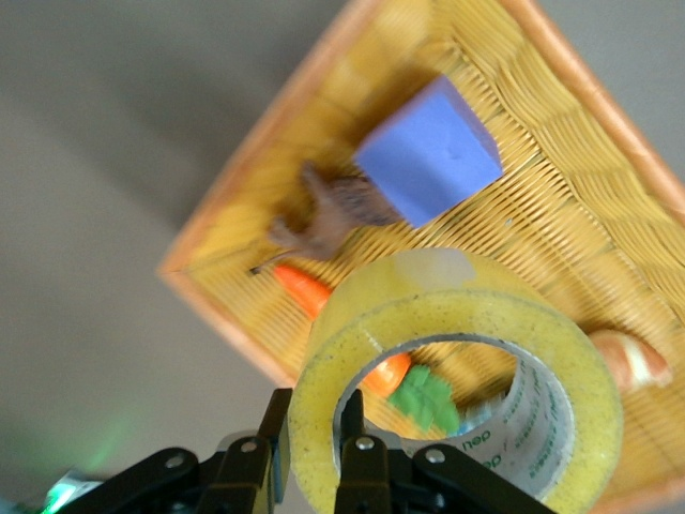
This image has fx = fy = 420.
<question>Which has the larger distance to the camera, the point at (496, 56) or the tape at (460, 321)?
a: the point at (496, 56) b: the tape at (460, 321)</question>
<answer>a</answer>
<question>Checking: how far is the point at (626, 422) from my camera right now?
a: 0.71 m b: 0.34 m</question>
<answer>b</answer>
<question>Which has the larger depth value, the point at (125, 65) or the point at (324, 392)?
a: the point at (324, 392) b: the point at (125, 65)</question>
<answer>b</answer>
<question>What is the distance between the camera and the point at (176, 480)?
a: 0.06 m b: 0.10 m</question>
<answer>b</answer>
